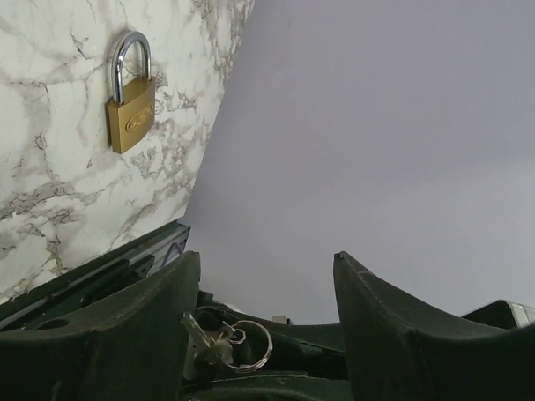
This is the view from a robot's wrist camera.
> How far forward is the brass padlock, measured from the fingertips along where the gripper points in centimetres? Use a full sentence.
The brass padlock lies ahead of the gripper tips, along the gripper axis, by 18.6cm.
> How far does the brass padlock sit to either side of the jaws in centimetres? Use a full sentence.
The off-center distance of the brass padlock from the gripper centerline is 12.4cm to the left.
